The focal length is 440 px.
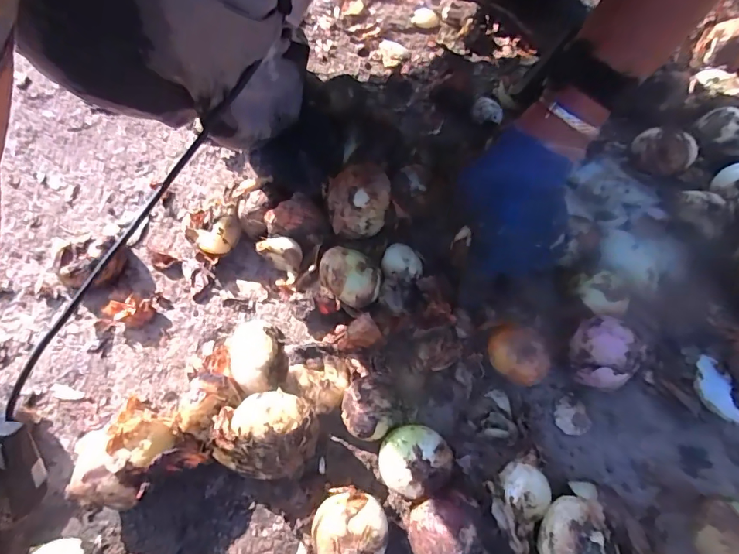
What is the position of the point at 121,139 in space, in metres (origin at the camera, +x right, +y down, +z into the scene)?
(-0.322, -0.177, 0.555)

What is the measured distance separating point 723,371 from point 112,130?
73.4 cm

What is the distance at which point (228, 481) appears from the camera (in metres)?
0.392

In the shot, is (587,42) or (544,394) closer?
(587,42)

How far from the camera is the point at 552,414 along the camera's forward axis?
426 mm

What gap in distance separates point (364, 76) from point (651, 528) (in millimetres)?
595

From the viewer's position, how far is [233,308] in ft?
1.515

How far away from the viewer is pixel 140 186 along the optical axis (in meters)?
0.523

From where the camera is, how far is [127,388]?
1.387 ft

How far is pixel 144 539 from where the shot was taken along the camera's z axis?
0.369 m

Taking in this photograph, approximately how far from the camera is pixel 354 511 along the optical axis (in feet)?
1.123

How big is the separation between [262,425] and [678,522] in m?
0.359

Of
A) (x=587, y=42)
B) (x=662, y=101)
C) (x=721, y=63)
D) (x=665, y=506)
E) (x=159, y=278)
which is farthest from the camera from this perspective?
(x=721, y=63)

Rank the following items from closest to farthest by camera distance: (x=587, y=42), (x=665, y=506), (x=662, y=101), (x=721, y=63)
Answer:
(x=587, y=42) < (x=665, y=506) < (x=662, y=101) < (x=721, y=63)

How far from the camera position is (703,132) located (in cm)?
53.9

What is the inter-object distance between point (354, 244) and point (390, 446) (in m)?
0.207

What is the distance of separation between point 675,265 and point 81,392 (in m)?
0.616

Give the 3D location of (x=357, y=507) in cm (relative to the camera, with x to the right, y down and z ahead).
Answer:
(-1.0, 18.0, 34.6)

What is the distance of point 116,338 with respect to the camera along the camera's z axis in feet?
1.451

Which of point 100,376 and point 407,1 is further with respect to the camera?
point 407,1

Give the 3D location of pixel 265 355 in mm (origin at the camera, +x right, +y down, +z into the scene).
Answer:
(-108, 80, 446)

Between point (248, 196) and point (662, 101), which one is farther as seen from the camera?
point (662, 101)

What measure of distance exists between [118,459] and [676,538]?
1.520 ft
